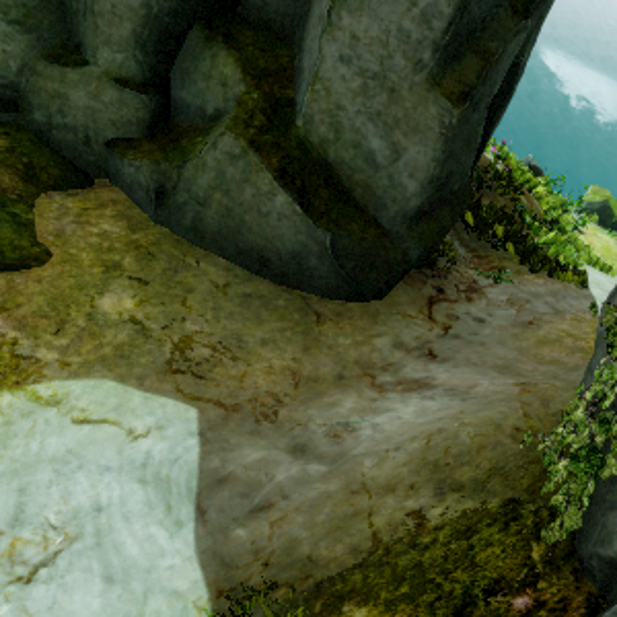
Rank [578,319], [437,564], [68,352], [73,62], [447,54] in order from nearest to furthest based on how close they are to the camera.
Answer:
[437,564] → [68,352] → [447,54] → [578,319] → [73,62]

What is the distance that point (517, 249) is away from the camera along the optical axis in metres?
11.9

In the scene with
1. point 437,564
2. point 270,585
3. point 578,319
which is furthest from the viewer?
point 578,319

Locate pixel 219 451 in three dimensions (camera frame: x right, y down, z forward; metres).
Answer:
(-0.95, 1.58, 7.32)

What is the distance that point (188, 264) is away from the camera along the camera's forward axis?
976 cm

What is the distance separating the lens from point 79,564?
249 inches

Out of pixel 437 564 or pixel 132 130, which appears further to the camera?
pixel 132 130

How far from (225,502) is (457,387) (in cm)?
295

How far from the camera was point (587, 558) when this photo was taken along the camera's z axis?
457 cm

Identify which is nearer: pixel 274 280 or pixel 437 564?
pixel 437 564

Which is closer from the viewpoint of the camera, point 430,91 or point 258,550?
point 258,550

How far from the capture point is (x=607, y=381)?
15.4 feet

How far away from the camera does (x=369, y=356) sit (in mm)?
8939

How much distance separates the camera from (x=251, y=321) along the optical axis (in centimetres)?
921

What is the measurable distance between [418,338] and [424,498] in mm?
3720

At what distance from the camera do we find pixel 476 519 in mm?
5346

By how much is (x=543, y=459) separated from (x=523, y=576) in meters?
0.99

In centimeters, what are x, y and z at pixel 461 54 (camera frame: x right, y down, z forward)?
(210, -342, 880)

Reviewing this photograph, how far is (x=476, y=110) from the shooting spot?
916cm

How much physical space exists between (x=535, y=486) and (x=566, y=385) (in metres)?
1.80

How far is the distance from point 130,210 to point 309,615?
6.79 m

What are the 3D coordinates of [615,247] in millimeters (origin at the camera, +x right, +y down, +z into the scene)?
(10525, -2050, 21542)

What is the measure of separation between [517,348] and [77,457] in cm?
559
